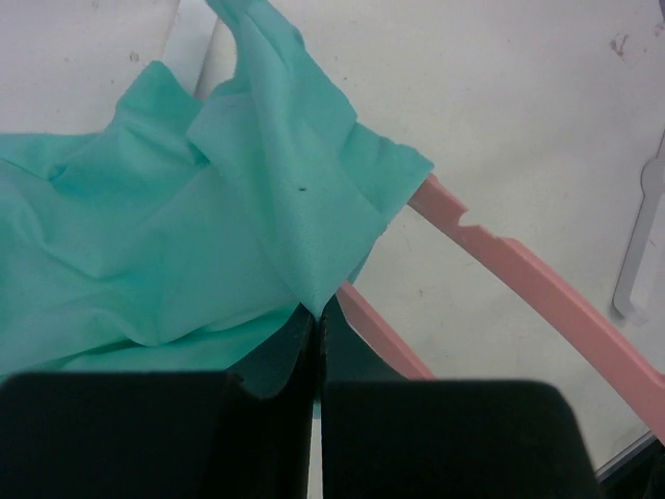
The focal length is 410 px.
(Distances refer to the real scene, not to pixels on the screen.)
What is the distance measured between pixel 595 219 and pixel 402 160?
0.42 meters

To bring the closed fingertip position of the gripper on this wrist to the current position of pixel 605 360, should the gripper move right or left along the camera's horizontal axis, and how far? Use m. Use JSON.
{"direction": "right", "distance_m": 0.114}

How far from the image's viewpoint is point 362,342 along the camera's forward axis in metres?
0.10

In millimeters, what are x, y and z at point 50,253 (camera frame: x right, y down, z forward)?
(-177, 0, 246)

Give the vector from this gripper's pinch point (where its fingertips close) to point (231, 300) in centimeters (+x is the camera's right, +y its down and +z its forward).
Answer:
(-4.8, 0.1, 6.3)

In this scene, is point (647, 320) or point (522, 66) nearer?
point (522, 66)

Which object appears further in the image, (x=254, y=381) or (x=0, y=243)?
(x=0, y=243)

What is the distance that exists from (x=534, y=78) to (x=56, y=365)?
51.7 cm

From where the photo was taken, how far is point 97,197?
25.5cm

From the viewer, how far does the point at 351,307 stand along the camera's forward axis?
218mm

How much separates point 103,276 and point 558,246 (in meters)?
0.44

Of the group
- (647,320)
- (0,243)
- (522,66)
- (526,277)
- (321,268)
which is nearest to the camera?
(321,268)

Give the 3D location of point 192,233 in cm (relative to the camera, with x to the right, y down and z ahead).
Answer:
(-8.4, -1.1, 23.2)

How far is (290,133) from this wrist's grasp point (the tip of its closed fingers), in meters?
0.07

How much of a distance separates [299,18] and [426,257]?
0.25 m

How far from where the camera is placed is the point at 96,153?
0.25m

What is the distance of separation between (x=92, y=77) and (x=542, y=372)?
506 mm

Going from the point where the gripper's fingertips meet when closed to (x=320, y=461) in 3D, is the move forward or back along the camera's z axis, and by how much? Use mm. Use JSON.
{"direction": "back", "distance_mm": 88}

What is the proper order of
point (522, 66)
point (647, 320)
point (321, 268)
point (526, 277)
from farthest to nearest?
1. point (647, 320)
2. point (522, 66)
3. point (526, 277)
4. point (321, 268)

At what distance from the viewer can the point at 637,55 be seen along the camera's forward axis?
1.662ft

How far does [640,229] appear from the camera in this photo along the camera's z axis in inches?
18.98

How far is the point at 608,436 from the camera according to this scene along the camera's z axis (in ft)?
1.51

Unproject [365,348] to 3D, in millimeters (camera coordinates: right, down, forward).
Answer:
(6, 22, 93)

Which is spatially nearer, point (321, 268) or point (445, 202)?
point (321, 268)

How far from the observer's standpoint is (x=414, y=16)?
1.332 feet

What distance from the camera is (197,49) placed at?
318 mm

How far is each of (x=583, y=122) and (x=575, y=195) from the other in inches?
3.56
